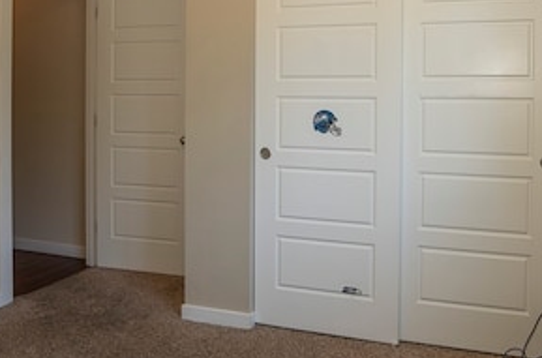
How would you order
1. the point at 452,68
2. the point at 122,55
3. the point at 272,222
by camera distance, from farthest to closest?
the point at 122,55
the point at 272,222
the point at 452,68

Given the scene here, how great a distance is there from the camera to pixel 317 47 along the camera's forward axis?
264 cm

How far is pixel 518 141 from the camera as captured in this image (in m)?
2.39

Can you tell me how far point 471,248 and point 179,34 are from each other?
2287 mm

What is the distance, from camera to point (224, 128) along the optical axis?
285 centimetres

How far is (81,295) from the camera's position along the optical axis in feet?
11.3

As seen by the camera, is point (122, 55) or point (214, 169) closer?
point (214, 169)

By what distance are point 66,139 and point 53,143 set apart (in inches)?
5.4

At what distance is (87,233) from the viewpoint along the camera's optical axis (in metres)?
4.03

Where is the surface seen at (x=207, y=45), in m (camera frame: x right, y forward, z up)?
(-0.35, 2.81, 0.74)

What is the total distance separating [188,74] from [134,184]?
1231mm

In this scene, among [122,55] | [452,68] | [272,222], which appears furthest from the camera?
[122,55]

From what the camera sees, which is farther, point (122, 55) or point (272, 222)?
point (122, 55)

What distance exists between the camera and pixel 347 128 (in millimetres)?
2649

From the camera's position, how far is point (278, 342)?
2.78 m

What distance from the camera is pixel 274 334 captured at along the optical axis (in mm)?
2867

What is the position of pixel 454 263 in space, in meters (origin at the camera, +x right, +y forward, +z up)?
(0.91, 2.59, -0.40)

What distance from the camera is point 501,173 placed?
2438 millimetres

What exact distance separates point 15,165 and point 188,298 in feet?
7.22

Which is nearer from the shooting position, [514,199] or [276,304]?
[514,199]

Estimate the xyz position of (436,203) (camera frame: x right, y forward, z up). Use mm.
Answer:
(825, 2576, -109)

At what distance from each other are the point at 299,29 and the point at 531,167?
1333 mm

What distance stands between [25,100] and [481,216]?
140 inches
